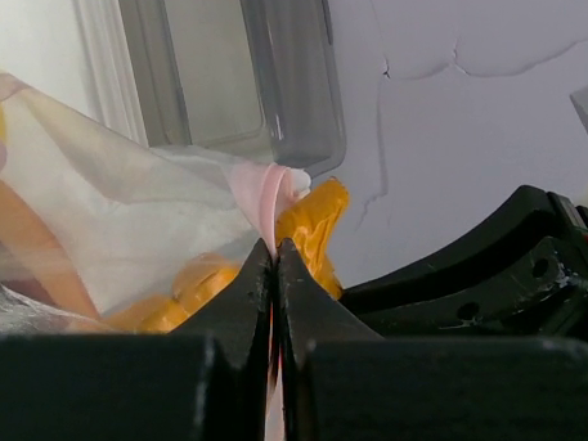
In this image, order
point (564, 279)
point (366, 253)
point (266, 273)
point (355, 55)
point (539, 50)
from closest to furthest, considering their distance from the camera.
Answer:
1. point (266, 273)
2. point (564, 279)
3. point (539, 50)
4. point (355, 55)
5. point (366, 253)

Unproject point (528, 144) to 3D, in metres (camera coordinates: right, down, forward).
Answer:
(0.281, -0.092, 0.605)

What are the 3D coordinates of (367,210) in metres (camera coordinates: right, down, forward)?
(0.108, -0.016, 0.747)

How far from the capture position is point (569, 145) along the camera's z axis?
0.582 meters

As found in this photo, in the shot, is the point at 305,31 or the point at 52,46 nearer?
the point at 52,46

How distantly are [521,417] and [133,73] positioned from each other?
537 mm

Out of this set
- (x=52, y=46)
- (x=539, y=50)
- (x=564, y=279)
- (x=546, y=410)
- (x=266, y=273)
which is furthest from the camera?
(x=539, y=50)

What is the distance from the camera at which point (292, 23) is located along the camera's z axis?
2.245 ft

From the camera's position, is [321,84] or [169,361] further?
[321,84]

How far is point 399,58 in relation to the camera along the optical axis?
0.654 metres

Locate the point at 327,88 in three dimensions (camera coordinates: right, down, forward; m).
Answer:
(0.046, -0.185, 0.694)

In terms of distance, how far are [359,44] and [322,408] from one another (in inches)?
27.35

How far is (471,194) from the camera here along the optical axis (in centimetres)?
65.8

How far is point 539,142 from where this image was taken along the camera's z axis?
59.7cm

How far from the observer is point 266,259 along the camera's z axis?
129 mm

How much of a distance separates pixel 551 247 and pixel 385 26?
530 millimetres

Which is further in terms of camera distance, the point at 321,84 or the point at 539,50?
the point at 321,84

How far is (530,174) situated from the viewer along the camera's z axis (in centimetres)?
61.4

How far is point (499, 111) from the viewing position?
24.00 inches

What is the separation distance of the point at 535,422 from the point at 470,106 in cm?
64.7

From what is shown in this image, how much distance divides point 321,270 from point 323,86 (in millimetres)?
528

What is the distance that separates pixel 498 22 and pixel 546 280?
492mm

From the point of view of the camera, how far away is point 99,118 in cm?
47.7
